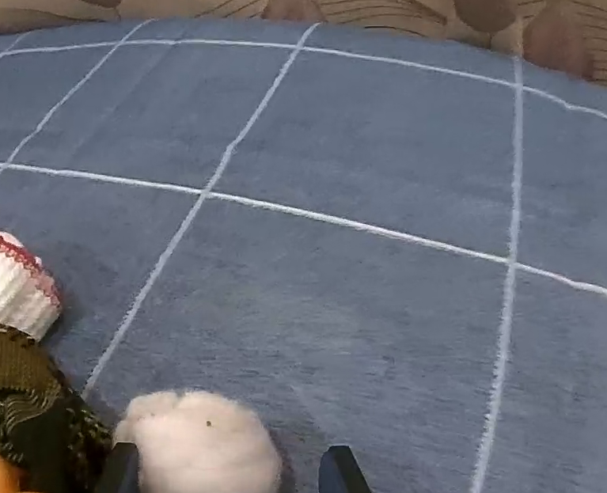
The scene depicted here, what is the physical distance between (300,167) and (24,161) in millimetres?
147

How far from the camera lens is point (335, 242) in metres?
0.179

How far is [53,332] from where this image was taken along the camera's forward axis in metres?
0.160

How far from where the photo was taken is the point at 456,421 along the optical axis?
0.438 feet

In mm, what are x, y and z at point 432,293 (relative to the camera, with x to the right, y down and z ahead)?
(44, 15, 163)

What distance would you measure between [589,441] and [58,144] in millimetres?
270

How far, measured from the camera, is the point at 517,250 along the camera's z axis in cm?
17.3

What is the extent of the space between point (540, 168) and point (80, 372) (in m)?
0.207

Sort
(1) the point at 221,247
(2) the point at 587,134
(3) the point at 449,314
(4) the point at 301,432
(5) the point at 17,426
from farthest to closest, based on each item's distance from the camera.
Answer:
(2) the point at 587,134 > (1) the point at 221,247 > (3) the point at 449,314 > (4) the point at 301,432 > (5) the point at 17,426

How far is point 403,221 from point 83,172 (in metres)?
0.148

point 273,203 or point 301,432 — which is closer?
point 301,432

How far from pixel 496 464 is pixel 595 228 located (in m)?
0.113

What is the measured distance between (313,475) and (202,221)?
4.20 inches

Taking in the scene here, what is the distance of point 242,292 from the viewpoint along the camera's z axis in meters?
0.167

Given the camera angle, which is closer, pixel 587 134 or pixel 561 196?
pixel 561 196

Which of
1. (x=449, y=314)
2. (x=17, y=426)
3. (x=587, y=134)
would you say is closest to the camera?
(x=17, y=426)

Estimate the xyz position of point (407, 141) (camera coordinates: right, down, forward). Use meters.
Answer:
(0.047, -0.048, 0.214)

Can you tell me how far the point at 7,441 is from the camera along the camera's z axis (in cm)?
9.1

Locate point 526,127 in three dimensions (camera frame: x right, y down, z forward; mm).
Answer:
(111, -62, 220)

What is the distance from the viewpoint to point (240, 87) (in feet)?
0.820

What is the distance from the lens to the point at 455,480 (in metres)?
0.122

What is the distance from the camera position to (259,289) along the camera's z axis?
16.7 centimetres

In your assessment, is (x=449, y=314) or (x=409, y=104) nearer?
(x=449, y=314)
